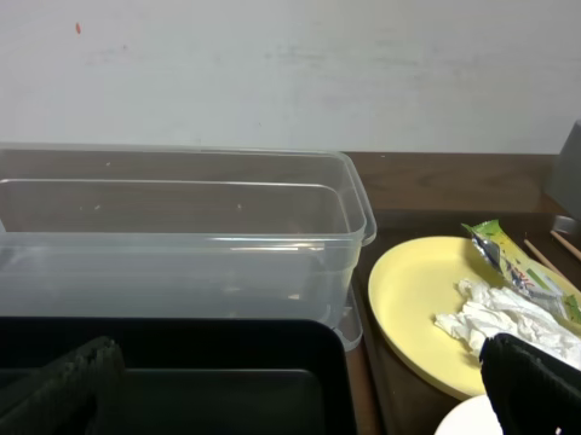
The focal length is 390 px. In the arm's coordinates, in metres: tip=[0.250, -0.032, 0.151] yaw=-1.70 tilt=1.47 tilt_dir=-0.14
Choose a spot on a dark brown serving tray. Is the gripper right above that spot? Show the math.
Dark brown serving tray: pixel (414, 405)
Spot straight below the gripper: below the picture
Offset right in the picture ≈ 0.089 m
Offset up in the picture ≈ 0.091 m
Picture right, in the arm's axes = (cos(yaw), sin(yaw)) = (cos(-1.70), sin(-1.70)) = (-0.129, -0.992)
Picture up, in the arm's axes = (-sin(yaw), cos(yaw)) = (0.992, -0.129)
Move = offset right × picture right + offset up × picture up = 0.089 × (-0.129, -0.992) + 0.091 × (0.992, -0.129) = (0.079, -0.100) m
Goal = tip + move = (0.250, -0.032) + (0.079, -0.100) = (0.329, -0.132) m
Distance to move = √(0.079² + (-0.100)²) = 0.127 m
Lined up (within 0.02 m)? 0.127 ≥ 0.02, so no
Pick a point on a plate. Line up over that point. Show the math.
Plate: pixel (420, 270)
Spot straight below the gripper: below the picture
Offset right in the picture ≈ 0.124 m
Offset up in the picture ≈ 0.223 m
Picture right, in the arm's axes = (cos(yaw), sin(yaw)) = (cos(-1.70), sin(-1.70)) = (-0.129, -0.992)
Picture up, in the arm's axes = (-sin(yaw), cos(yaw)) = (0.992, -0.129)
Move = offset right × picture right + offset up × picture up = 0.124 × (-0.129, -0.992) + 0.223 × (0.992, -0.129) = (0.205, -0.152) m
Goal = tip + move = (0.250, -0.032) + (0.205, -0.152) = (0.455, -0.184) m
Distance to move = √(0.205² + (-0.152)²) = 0.255 m
Lined up before moving (within 0.02 m)? 0.255 ≥ 0.02, so no
